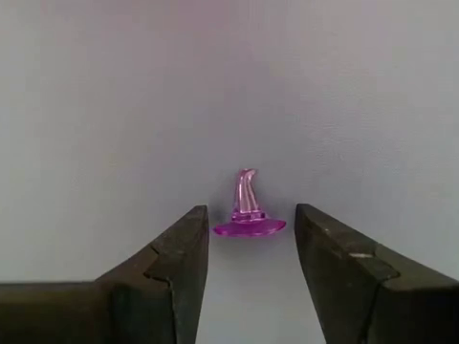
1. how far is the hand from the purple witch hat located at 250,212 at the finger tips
4 millimetres
